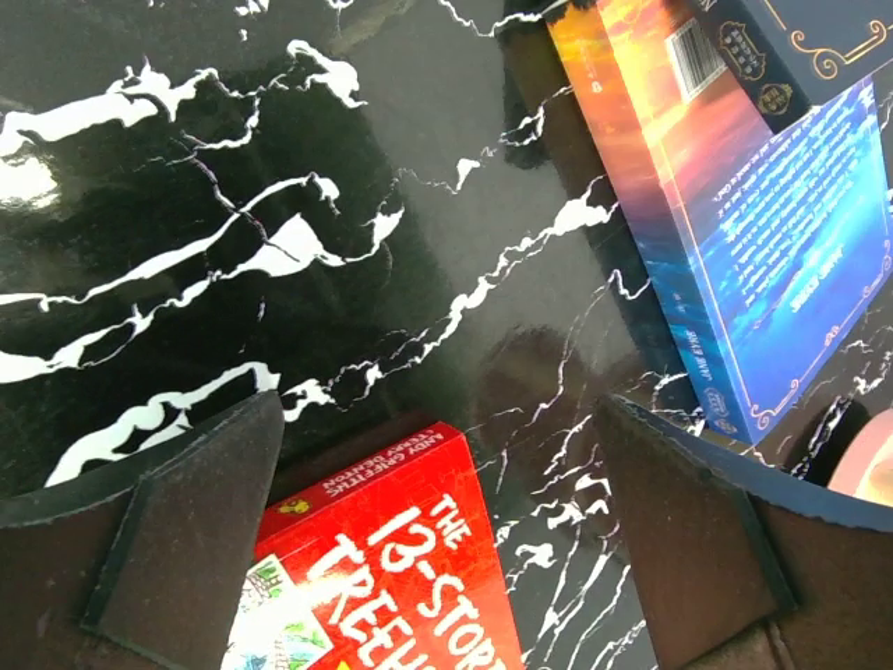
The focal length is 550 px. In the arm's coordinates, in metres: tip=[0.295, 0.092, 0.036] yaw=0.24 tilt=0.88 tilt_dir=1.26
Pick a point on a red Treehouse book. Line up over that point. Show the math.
Red Treehouse book: at (377, 572)
Spot straight below the gripper: (392, 388)
Offset right in the image ≈ -0.013 m
Offset up in the image ≈ -0.050 m
Image right, in the arm's axes = (cos(yaw), sin(yaw)) = (cos(0.24), sin(0.24)) = (0.971, 0.238)
Image up, in the arm's axes = (-sin(yaw), cos(yaw)) = (-0.238, 0.971)
Move = offset right · image right + offset up · image up = -0.013 · (0.971, 0.238) + (-0.050) · (-0.238, 0.971) = (-0.001, -0.052) m
Goal = tip + move = (0.295, 0.092) + (-0.001, -0.052) = (0.294, 0.040) m
Length of the move = √((-0.001)² + (-0.052)²) = 0.052 m
Lined up to begin with (within 0.02 m)? 0.052 ≥ 0.02, so no
